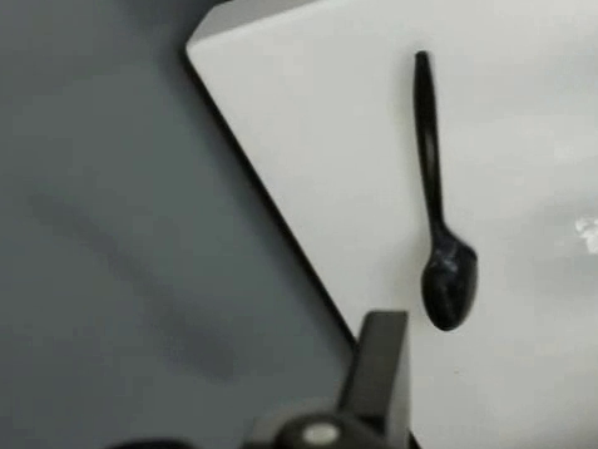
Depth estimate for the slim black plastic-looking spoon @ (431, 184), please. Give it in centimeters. 38.4 cm
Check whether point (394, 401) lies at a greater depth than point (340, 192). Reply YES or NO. NO
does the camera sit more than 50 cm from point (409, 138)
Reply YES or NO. NO
